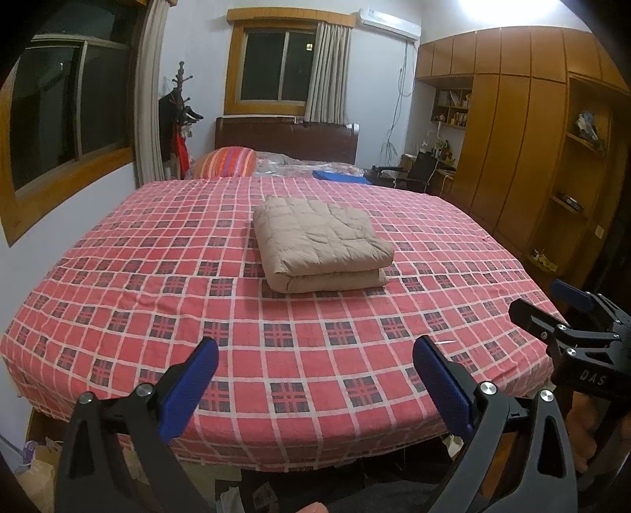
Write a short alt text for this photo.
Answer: Two black grippers with blue pads in front of a bed with a folded beige quilt on it.
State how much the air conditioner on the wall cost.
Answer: The photo can't tell me that.
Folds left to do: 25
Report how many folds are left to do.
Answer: 25 folds
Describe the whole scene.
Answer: A bedroom with a large bed covered in a red and white checked sheet, seen through a wide-angle lens. Wooden cabinets stand along the right side, and windows with wooden frames and curtains are on the left and at the back. Black gripper jaws with blue pads reach in from the bottom and right edges.
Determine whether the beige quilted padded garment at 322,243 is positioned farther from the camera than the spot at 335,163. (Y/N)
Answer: N
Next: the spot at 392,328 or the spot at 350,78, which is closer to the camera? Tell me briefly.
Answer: The spot at 392,328 is nearer.
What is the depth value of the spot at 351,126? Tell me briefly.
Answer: Estimated at 2.87 meters.
